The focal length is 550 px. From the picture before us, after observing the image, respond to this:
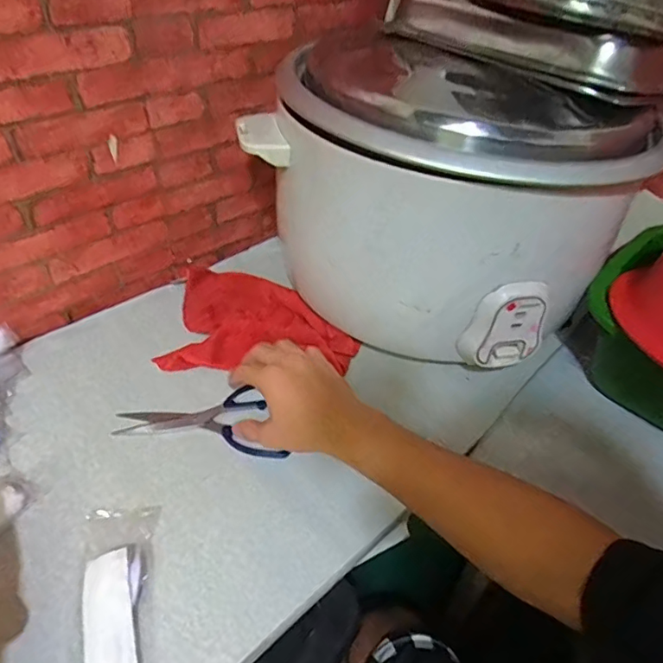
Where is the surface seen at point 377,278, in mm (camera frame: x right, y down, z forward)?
(48, -55, 567)

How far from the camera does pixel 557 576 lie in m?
0.406

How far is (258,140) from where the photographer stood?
0.584 meters

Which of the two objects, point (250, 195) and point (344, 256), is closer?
point (344, 256)

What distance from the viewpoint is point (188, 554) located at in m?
0.476

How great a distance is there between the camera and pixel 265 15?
25.60 inches

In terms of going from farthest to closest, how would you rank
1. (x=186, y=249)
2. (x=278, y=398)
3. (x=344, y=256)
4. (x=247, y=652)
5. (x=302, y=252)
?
(x=186, y=249) → (x=302, y=252) → (x=344, y=256) → (x=278, y=398) → (x=247, y=652)

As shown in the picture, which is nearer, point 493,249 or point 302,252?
point 493,249

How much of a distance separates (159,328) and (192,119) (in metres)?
0.251

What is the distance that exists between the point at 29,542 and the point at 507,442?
47.5 centimetres

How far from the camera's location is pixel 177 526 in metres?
0.493

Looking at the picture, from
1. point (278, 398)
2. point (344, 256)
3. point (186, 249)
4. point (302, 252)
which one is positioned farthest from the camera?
point (186, 249)

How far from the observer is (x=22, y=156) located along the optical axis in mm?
549

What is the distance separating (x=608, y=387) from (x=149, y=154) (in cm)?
59.8

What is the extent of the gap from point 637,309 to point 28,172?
640 mm

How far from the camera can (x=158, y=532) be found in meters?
0.488

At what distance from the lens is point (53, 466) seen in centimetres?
52.8

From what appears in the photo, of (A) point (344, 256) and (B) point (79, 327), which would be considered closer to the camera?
(A) point (344, 256)

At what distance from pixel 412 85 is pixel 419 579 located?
2.522 ft

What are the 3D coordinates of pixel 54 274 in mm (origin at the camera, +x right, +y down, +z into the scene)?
(-320, -66, 643)

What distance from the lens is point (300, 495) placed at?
539 millimetres

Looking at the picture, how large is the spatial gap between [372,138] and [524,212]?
149 millimetres

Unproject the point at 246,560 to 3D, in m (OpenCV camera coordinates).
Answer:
(-0.072, 0.196, 0.477)
